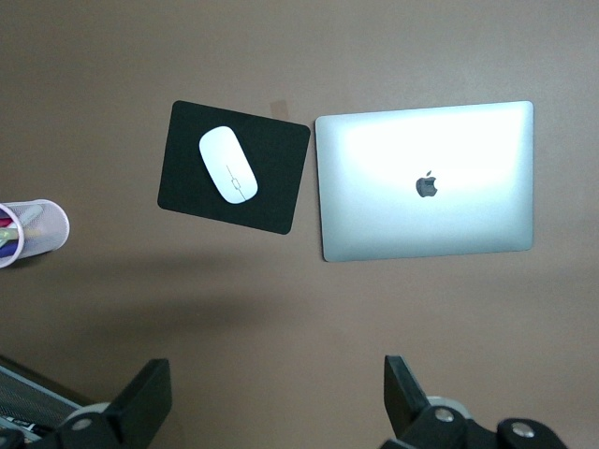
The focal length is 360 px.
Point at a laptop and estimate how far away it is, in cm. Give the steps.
Pixel: (418, 182)
Edges: (319, 189), (532, 175)
Span in pixels = √((532 − 319)² + (189 − 175)²) = 213 px
Actual span ≈ 30.3 cm
Depth = focal length × actual span / span in pixels = 360 × 30.3 / 213 = 51.2 cm
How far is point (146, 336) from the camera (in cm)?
57.6
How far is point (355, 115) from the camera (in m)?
0.511
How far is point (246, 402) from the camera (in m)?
0.581
